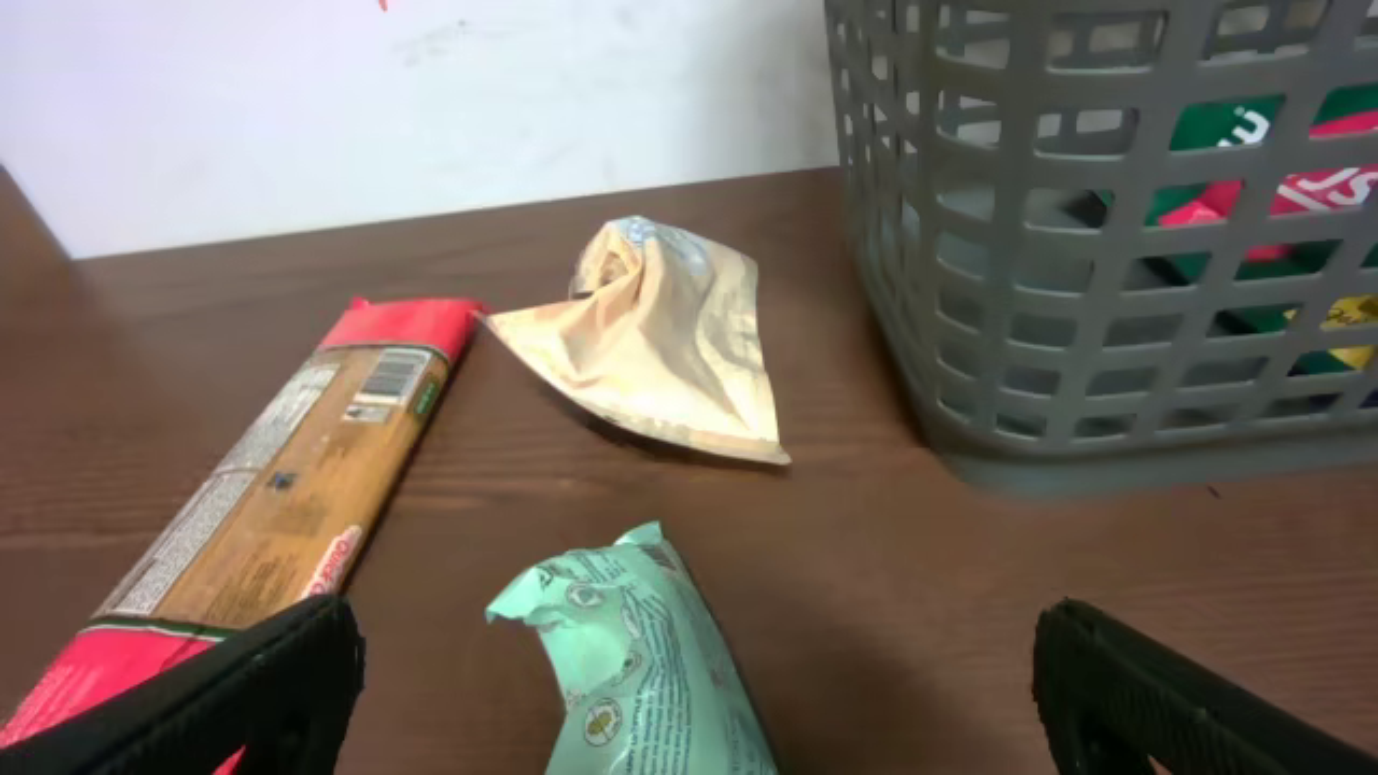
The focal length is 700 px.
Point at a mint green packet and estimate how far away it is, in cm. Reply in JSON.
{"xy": [657, 707], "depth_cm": 19.8}
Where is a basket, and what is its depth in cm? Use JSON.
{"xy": [1127, 351], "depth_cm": 23.5}
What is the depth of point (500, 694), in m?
0.259
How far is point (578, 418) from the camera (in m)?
0.379
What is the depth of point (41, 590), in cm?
32.3
